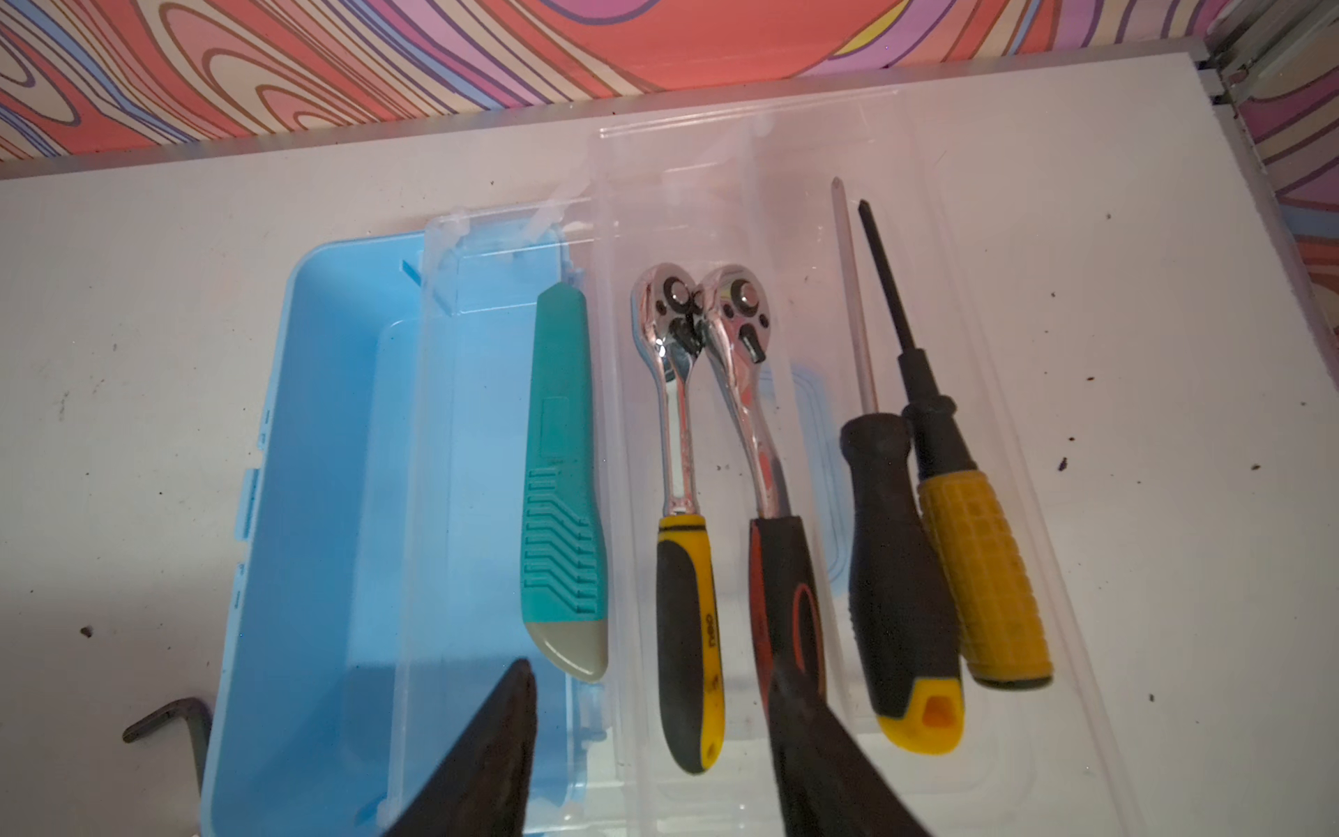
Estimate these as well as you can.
Turn this picture upside down. Is the teal knife at (563, 478) then on the right or left of the dark hex key at (174, 712)?
Left.
Tap the dark hex key at (174, 712) on its side farthest from the teal knife at (563, 478). Does it scoot right or left as the camera sees it?
Right.
If a waterline drawn on the image rose steadily from its bottom edge, which of the dark hex key at (174, 712) or the teal knife at (563, 478) would it reach last?
The teal knife.
